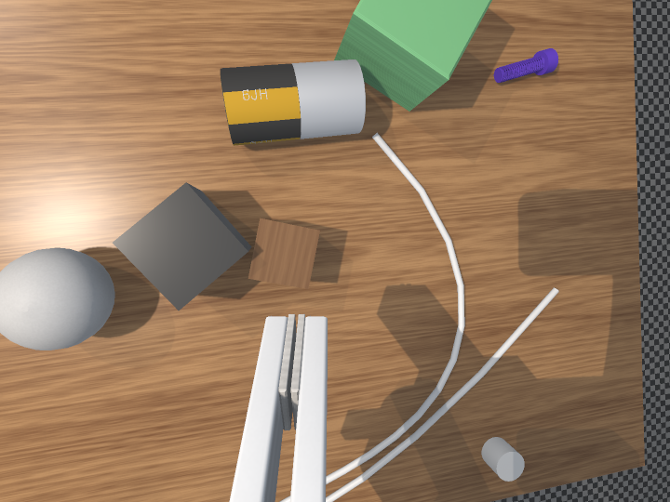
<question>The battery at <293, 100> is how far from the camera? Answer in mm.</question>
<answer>163 millimeters.</answer>
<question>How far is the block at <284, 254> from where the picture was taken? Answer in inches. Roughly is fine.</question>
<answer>7 inches.</answer>
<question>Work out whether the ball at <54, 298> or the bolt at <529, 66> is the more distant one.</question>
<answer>The bolt.</answer>
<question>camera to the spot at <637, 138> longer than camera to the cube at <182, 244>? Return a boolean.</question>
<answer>True</answer>
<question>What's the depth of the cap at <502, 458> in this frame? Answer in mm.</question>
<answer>212 millimeters.</answer>
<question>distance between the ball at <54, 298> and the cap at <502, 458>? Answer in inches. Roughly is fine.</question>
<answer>9 inches.</answer>
